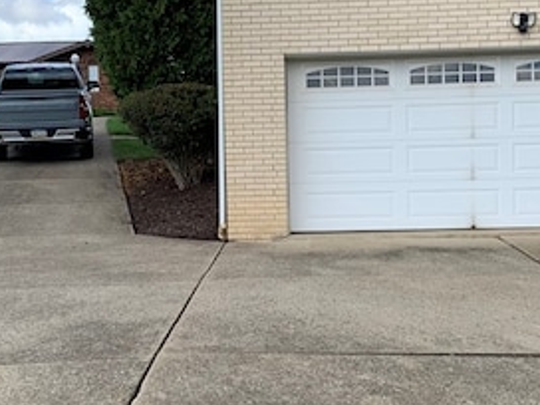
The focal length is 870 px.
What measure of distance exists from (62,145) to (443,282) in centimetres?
1245

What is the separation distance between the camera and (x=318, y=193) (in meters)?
11.3

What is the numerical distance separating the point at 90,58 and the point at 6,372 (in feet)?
122

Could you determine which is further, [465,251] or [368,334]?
[465,251]

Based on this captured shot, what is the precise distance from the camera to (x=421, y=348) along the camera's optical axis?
5.82m

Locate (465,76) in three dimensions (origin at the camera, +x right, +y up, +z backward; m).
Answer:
(2.50, 1.61, -11.14)

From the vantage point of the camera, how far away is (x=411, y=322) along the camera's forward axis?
256 inches

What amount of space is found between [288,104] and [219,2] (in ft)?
5.08

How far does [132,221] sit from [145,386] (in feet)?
24.2

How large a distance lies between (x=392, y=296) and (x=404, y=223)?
3950 mm

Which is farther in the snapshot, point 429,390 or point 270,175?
point 270,175

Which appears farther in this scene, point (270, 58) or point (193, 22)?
point (193, 22)

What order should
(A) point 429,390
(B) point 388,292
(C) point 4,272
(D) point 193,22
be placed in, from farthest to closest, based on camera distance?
(D) point 193,22 > (C) point 4,272 > (B) point 388,292 > (A) point 429,390

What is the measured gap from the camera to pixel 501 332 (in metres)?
6.21

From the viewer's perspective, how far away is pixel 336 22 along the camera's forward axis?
10.9 metres

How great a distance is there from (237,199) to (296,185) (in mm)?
819

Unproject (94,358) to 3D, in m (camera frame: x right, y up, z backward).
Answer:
(-1.16, -1.03, -5.71)

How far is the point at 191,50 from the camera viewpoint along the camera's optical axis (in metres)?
15.2

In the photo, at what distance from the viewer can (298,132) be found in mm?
11253

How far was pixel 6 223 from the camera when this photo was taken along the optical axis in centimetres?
1199

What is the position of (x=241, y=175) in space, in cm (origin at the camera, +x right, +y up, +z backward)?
(-37, 34, -1099)

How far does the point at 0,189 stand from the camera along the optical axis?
47.4ft

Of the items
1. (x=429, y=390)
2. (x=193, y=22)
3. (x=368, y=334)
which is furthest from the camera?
(x=193, y=22)
